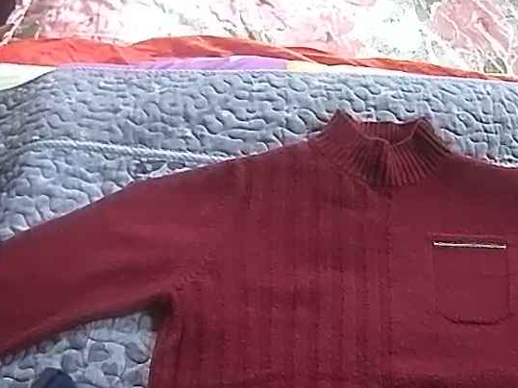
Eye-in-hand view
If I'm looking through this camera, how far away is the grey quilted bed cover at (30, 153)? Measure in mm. 692 mm.
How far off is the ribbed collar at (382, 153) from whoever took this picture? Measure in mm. 706 mm.
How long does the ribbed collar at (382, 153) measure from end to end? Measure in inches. 6.7 in.
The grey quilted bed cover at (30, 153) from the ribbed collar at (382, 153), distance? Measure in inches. 17.5 in.
